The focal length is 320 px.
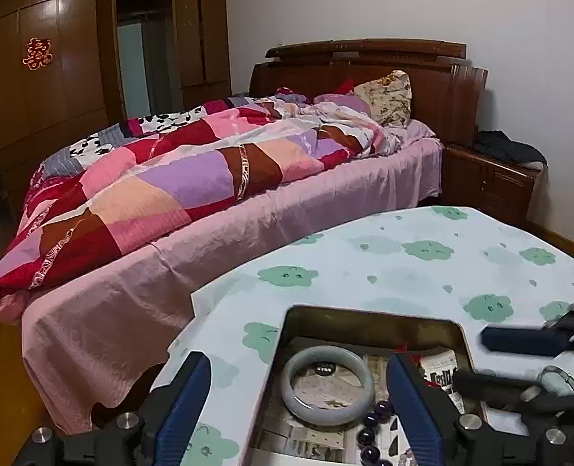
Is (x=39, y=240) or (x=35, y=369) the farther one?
(x=39, y=240)

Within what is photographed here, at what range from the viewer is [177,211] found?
0.799 meters

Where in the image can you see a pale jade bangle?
(328, 391)

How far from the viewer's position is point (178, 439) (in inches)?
2.95

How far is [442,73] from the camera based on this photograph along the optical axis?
1.506 meters

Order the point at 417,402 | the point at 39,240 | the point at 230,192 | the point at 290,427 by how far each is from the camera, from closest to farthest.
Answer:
the point at 417,402
the point at 290,427
the point at 39,240
the point at 230,192

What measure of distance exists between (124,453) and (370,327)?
0.738ft

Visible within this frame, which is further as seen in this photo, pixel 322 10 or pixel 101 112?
pixel 101 112

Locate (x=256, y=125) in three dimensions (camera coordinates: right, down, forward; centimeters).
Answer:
(-13.1, -46.2, 129.9)

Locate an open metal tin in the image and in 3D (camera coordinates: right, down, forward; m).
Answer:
(371,316), at (0.069, 0.067, 0.245)

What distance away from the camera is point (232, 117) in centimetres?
129.6

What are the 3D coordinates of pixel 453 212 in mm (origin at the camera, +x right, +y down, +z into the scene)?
(274, -41, 474)

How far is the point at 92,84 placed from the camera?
7.821 feet

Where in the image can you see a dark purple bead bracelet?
(379, 445)

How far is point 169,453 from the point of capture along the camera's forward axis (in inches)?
2.64

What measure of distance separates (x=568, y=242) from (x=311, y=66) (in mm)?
2175

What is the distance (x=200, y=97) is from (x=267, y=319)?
3402 millimetres

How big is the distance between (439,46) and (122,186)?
5.960 feet

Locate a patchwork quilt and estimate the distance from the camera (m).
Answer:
(191, 187), 0.839 m

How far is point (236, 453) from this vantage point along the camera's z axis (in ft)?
0.580

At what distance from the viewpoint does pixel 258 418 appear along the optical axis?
0.171 metres
